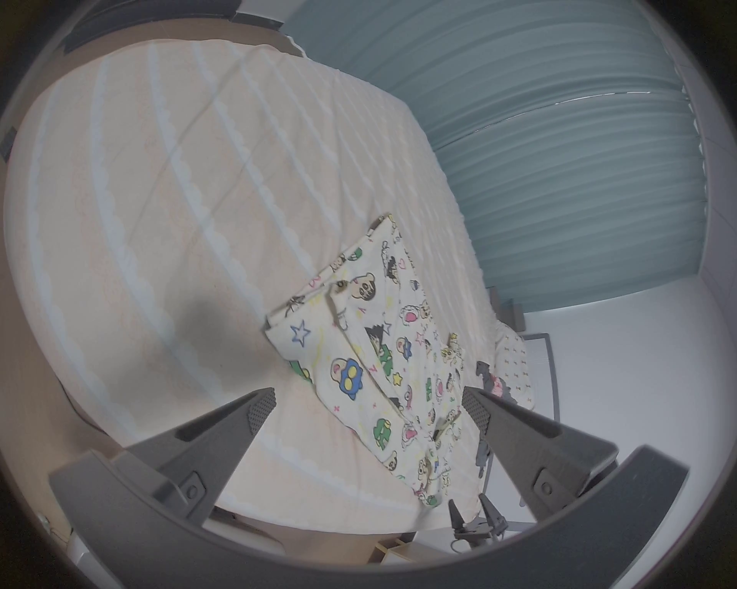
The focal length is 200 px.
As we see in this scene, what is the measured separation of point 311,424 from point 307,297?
13.6cm

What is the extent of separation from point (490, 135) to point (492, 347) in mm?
1358

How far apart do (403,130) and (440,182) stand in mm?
351

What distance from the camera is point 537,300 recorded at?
5.104ft

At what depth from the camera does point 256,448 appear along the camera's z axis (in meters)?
0.137

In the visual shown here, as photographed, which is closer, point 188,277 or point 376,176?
point 188,277

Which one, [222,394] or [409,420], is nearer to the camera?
[222,394]

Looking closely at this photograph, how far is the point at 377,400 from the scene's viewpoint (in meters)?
0.258

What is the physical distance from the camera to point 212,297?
141mm

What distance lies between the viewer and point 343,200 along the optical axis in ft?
0.957

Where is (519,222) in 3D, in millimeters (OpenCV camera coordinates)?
(1128, -535, 1203)

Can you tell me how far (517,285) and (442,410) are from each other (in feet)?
5.527

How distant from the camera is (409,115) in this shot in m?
0.803

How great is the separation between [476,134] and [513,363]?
5.115 feet

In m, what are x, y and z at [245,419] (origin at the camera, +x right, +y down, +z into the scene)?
(-0.048, 0.049, 0.062)

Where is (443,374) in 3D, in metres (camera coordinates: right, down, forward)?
(0.193, 0.202, 0.461)

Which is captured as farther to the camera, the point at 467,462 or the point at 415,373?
the point at 467,462

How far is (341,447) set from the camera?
0.666ft

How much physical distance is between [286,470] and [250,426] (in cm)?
15.3

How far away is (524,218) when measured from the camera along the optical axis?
1.163 meters

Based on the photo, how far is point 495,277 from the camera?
1614 mm

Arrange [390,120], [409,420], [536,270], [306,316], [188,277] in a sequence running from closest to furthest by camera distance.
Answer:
[188,277] → [306,316] → [409,420] → [390,120] → [536,270]

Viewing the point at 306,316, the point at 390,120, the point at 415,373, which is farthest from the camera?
the point at 390,120
